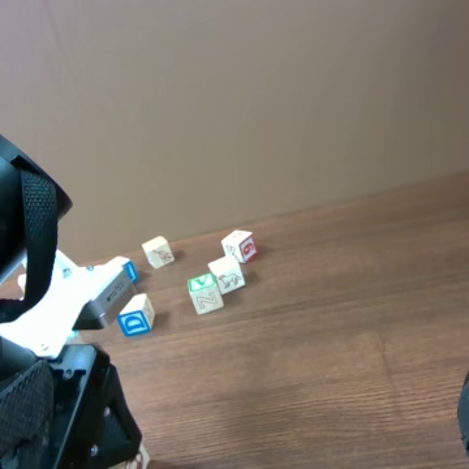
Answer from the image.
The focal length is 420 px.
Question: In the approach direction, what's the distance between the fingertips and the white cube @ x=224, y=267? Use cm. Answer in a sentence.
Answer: The fingertips would draw level with the white cube @ x=224, y=267 after a forward move of 35 cm.

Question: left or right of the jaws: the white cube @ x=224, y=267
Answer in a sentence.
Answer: The white cube @ x=224, y=267 lies to the gripper's left.

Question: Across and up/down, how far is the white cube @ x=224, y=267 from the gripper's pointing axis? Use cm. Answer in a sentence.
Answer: Aligning the claw with the white cube @ x=224, y=267 in the gripper's own frame takes 4 cm left and 16 cm down.

